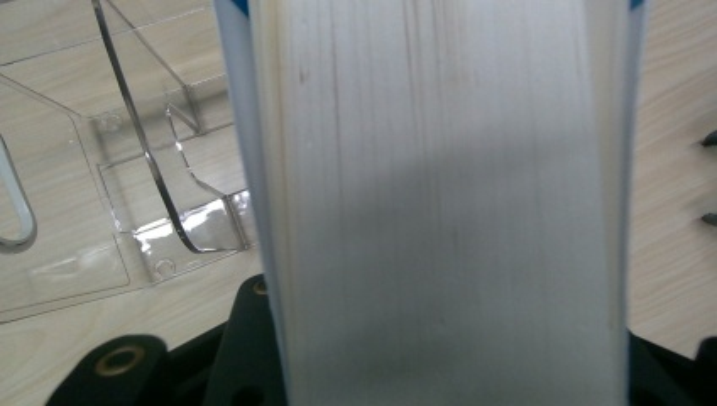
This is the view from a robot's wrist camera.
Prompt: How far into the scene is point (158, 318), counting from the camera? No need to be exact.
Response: 281 mm

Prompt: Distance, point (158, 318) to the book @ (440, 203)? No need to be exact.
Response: 293 mm

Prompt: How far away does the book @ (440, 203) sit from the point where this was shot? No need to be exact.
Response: 57 mm

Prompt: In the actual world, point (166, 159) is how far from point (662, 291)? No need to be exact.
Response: 408 mm

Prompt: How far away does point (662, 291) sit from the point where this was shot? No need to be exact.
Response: 326 mm

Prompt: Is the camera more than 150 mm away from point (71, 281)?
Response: yes

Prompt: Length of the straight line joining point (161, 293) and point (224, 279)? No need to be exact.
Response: 48 mm

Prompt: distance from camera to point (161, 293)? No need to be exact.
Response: 283 mm

